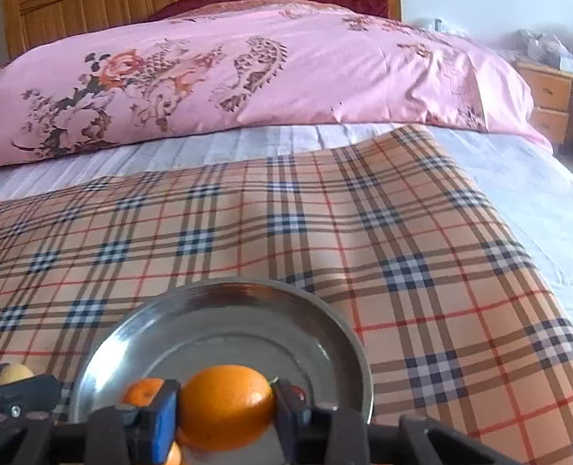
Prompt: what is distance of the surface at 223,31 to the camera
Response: around 87.0 centimeters

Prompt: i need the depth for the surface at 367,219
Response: around 42.4 centimeters

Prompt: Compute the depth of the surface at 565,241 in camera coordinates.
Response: around 45.5 centimeters

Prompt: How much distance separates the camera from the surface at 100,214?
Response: around 49.2 centimeters

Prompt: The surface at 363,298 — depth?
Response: around 31.9 centimeters

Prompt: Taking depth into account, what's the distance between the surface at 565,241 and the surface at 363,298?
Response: around 35.0 centimeters

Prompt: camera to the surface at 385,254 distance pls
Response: around 35.9 centimeters

